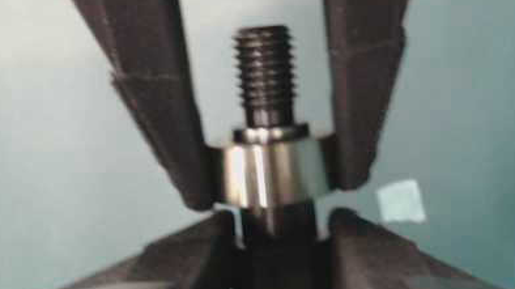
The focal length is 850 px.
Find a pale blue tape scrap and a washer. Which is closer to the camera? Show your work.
Pale blue tape scrap: at (403, 200), depth ≈ 24.1 cm
Washer: at (268, 174), depth ≈ 14.1 cm
Depths: 14.1 < 24.1
Closer to the camera: washer
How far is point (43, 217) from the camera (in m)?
0.257
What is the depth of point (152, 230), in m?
0.249
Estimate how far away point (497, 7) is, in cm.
26.4
